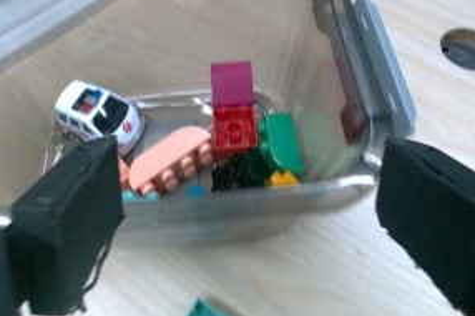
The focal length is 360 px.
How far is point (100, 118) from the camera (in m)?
0.266
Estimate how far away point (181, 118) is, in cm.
30.0
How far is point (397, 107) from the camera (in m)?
0.172
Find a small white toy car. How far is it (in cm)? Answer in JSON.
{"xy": [97, 113], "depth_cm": 26.4}
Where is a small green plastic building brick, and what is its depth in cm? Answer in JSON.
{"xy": [279, 153], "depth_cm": 24.5}
